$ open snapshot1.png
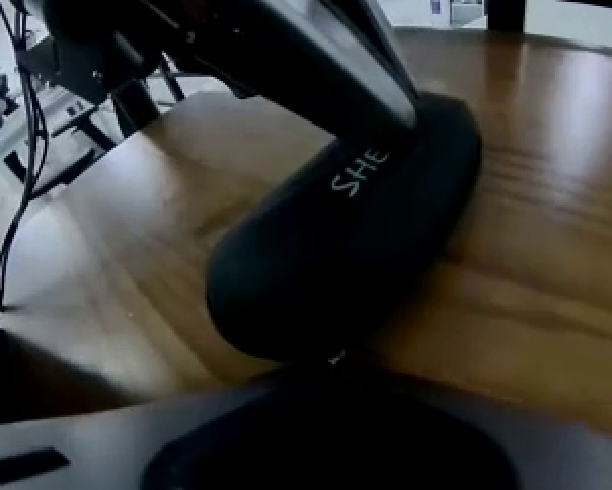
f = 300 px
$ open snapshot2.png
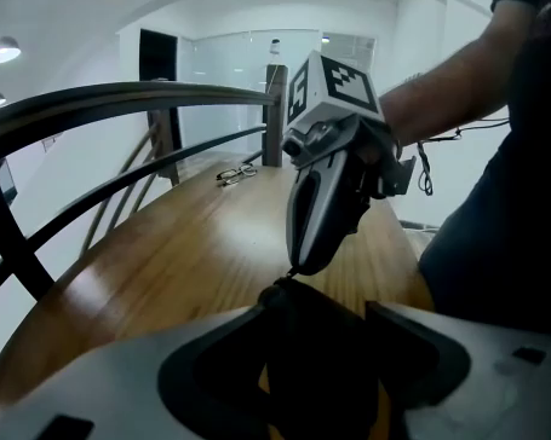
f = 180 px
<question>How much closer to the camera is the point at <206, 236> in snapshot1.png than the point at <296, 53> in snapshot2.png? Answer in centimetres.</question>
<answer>226.3 cm</answer>
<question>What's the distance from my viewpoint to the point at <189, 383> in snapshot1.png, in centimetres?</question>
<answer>approx. 14.4 cm</answer>
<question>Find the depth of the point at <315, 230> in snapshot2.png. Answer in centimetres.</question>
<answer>approx. 13.3 cm</answer>
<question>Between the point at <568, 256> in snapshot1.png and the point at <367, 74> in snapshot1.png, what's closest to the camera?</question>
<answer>the point at <367, 74> in snapshot1.png</answer>
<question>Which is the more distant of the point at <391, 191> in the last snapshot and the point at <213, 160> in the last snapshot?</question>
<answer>the point at <213, 160> in the last snapshot</answer>
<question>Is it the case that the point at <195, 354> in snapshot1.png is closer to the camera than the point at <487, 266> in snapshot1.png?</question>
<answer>nope</answer>
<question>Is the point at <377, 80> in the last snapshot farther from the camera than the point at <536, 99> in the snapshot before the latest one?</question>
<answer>yep</answer>
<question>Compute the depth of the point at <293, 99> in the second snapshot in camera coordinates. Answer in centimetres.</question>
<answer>approx. 15.5 cm</answer>
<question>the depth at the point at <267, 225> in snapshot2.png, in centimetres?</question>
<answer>approx. 36.7 cm</answer>
